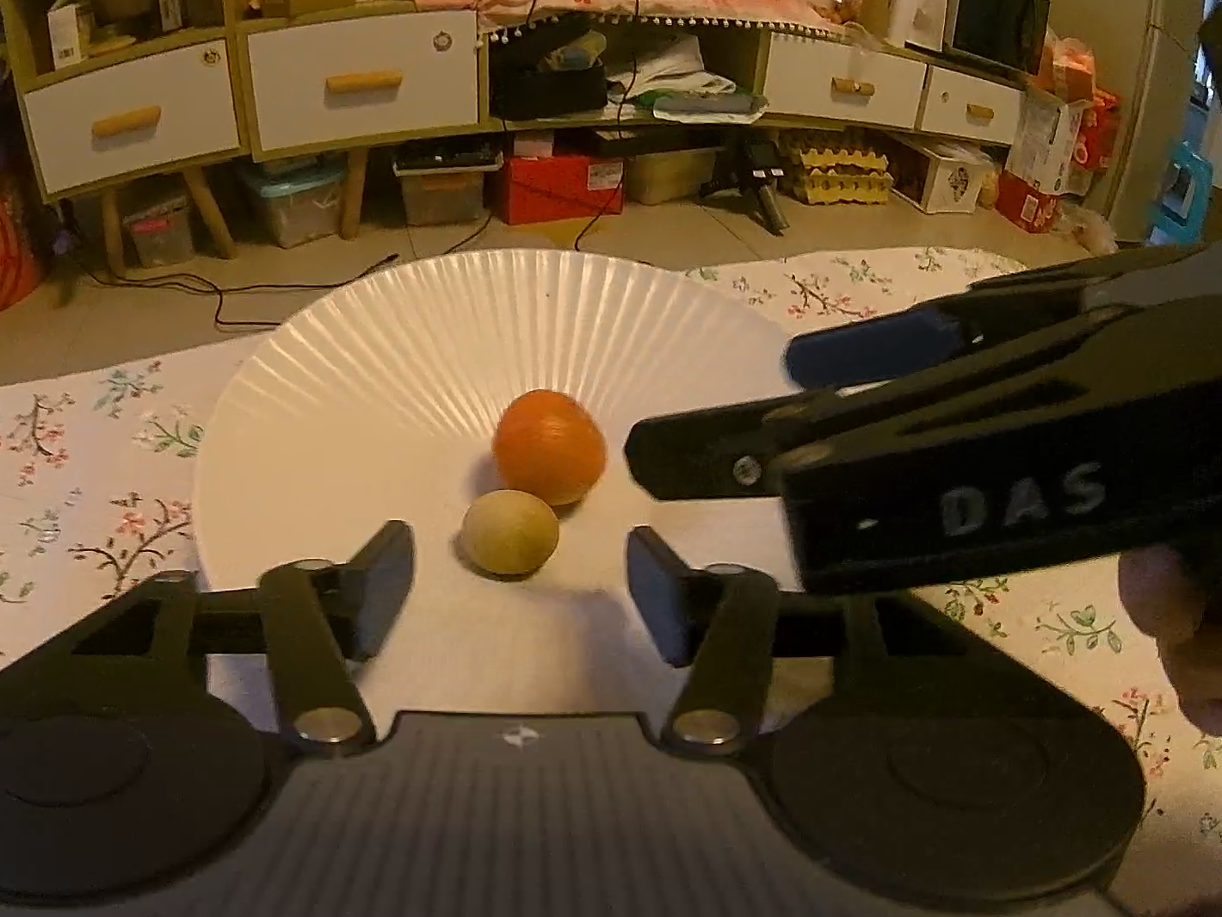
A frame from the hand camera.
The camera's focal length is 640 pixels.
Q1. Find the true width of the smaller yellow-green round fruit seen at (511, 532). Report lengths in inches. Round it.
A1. It measures about 1 in.

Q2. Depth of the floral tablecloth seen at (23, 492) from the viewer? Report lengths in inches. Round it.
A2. Maybe 8 in.

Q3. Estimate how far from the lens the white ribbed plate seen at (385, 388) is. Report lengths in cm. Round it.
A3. Somewhere near 22 cm.

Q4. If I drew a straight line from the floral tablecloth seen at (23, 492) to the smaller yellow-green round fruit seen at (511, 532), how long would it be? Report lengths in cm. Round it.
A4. I'd say 20 cm.

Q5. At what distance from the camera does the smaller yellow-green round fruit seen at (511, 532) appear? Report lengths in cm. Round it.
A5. 17 cm or so.

